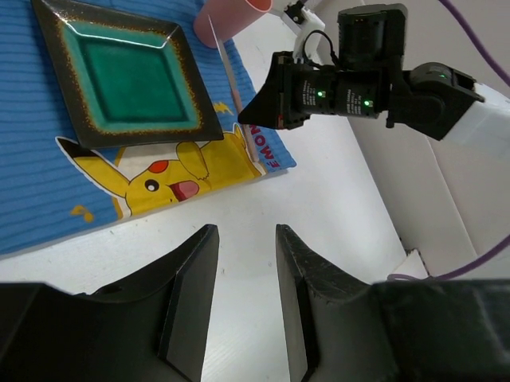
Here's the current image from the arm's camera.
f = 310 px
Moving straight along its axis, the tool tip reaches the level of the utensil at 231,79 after 41.1cm.
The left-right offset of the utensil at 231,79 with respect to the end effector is 3.7cm left.
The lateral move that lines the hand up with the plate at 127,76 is 16.7cm left.
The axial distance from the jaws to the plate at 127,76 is 30.7cm.
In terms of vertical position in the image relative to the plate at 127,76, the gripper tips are further down.
